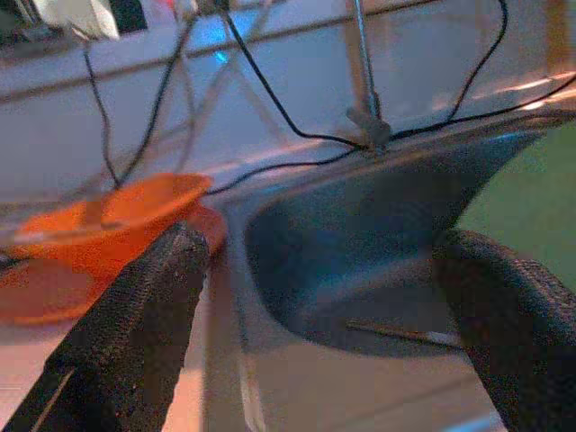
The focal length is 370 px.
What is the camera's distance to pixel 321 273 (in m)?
0.508

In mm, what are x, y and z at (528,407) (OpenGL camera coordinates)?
(45, -34, -67)

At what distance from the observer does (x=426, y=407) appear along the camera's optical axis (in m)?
0.150

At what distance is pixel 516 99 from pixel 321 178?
0.380 m

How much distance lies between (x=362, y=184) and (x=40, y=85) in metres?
0.432

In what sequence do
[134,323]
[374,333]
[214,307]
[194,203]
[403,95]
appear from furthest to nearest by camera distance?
[403,95]
[374,333]
[194,203]
[214,307]
[134,323]

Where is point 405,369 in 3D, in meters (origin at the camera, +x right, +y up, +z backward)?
(0.056, -0.070, -0.171)

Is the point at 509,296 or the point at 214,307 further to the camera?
the point at 214,307

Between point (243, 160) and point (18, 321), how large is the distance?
343 millimetres

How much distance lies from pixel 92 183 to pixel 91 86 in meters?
0.127

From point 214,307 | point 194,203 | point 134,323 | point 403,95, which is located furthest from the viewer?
point 403,95

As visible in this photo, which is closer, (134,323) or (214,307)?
(134,323)

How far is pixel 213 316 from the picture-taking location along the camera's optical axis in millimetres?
247

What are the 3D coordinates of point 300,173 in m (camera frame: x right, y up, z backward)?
(0.019, 0.070, -0.539)

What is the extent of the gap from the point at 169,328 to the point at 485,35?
26.54 inches

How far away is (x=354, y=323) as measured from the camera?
472mm

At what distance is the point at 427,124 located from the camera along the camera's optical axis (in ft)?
1.927

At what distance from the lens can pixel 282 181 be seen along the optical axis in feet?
1.706

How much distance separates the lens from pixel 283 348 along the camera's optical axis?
0.204 meters

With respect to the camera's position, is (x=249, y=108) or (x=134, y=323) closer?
(x=134, y=323)

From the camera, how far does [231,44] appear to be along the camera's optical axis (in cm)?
48.2

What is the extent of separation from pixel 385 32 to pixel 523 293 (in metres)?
0.556

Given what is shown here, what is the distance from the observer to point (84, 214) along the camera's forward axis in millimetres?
404
